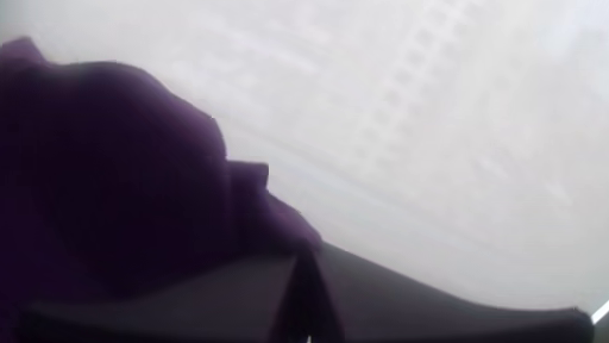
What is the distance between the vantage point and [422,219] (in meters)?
0.731

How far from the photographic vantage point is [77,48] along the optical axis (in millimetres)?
685

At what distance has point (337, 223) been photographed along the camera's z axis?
0.775 m

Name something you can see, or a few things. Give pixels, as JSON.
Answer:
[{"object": "shirt", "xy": [35, 169]}]

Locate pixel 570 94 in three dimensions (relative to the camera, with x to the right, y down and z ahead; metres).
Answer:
(0.424, -0.116, 0.544)

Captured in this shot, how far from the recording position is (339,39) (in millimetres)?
599

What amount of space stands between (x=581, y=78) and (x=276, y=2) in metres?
0.497

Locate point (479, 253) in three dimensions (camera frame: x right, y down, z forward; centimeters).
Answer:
(34.0, 16.3, 73.5)

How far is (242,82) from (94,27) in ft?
1.017

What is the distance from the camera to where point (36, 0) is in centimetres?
64.3

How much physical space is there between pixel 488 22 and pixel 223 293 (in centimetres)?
59.2

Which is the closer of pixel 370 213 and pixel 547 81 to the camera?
pixel 547 81

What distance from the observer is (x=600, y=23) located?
474mm

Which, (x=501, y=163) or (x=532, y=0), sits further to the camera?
(x=501, y=163)

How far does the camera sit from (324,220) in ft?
2.547

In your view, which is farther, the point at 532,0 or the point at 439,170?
the point at 439,170

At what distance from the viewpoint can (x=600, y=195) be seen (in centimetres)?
61.5

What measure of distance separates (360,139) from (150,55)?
39.9cm
